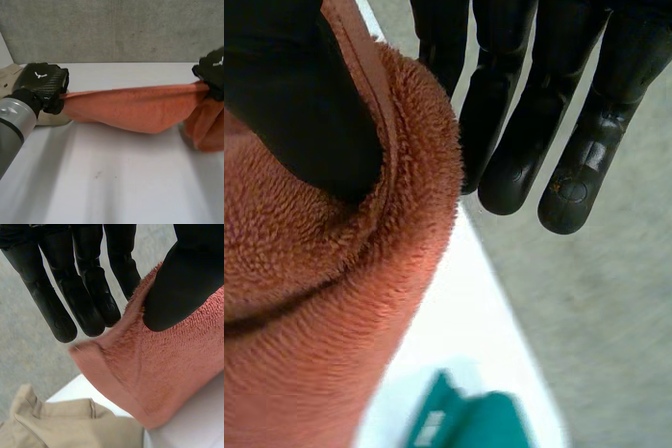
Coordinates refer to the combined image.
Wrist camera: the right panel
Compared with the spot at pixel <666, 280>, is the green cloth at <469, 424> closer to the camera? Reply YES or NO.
YES
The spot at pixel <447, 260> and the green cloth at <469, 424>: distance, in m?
about 0.249 m
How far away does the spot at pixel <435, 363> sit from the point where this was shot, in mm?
about 463 mm
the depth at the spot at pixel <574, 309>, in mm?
about 658 mm
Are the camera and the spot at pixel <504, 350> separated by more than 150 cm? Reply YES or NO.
NO
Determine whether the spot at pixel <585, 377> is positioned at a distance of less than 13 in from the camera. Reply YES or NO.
NO
